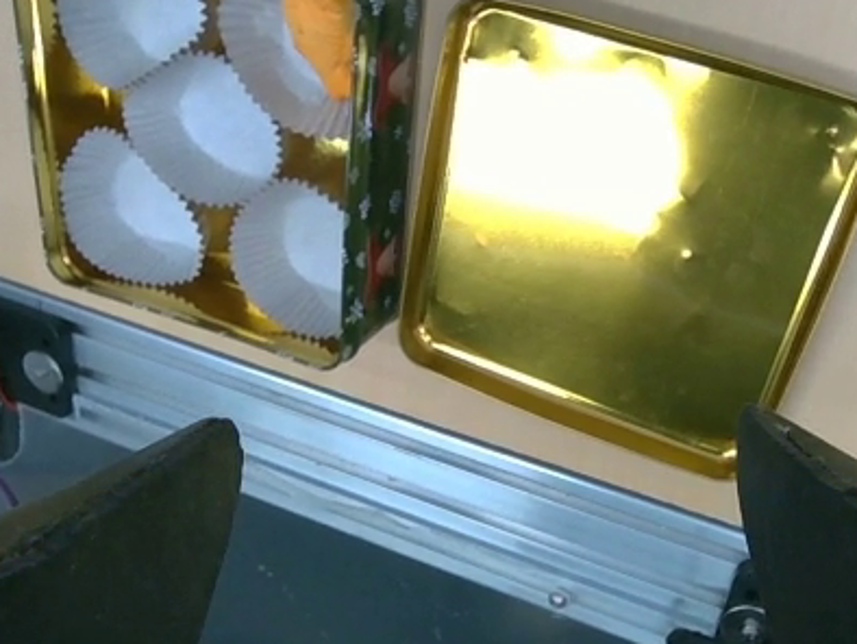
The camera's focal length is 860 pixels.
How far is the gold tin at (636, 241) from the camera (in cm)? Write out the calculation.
Real size ≈ 17.7 cm
Opposite edges: (424, 176), (823, 299)
Apparent size = √((823 − 424)² + (299 − 176)²) = 418 px
Distance = focal length × real size ÷ apparent size = 860 × 17.7 ÷ 418 = 36.4 cm
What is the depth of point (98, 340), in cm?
50.9
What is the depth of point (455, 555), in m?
0.474
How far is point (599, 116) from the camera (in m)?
0.348
